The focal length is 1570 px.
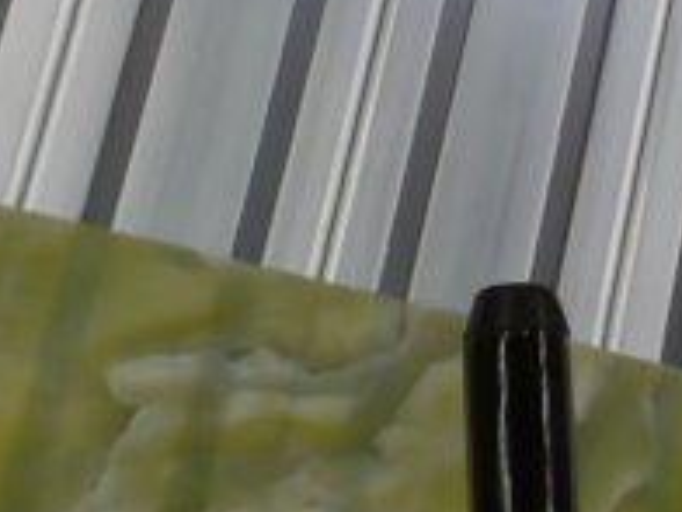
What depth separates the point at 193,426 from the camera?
415mm

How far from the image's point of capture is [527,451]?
0.206 meters

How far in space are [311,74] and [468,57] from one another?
0.144 ft

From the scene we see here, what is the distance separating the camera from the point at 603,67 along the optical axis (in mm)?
443

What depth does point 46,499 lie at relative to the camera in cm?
41.0

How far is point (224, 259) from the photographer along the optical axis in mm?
424

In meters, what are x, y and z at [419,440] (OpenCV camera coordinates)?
(0.021, 0.049, 0.417)

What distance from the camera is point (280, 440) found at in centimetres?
41.6

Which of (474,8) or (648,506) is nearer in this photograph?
(648,506)

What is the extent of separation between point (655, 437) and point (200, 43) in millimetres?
164

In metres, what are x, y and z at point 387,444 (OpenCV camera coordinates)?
(0.012, 0.050, 0.417)

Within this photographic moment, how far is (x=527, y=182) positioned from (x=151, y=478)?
128 mm

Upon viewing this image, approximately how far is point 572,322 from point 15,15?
17.1cm

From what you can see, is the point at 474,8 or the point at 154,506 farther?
the point at 474,8

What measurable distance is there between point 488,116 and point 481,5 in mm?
33

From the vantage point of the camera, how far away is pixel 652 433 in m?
0.420

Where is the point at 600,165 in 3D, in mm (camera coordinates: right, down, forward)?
(73, -26, 437)

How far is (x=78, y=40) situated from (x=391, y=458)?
0.140m

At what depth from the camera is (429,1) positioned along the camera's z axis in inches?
17.48

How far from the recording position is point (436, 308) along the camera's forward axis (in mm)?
424
